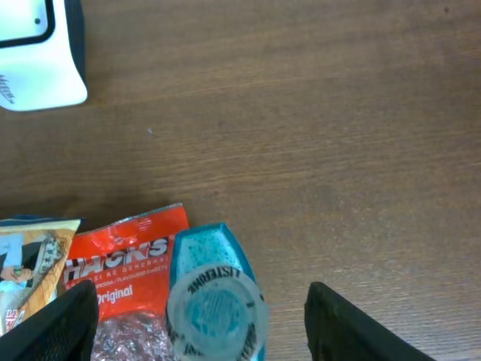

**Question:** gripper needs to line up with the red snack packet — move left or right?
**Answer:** Left.

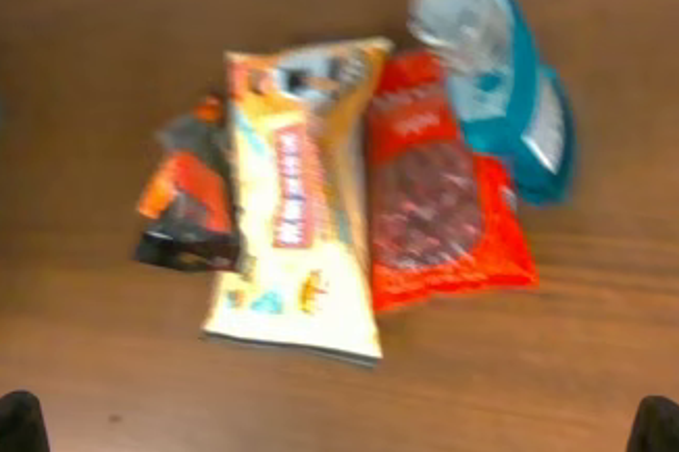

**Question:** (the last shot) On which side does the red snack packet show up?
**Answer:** Right.

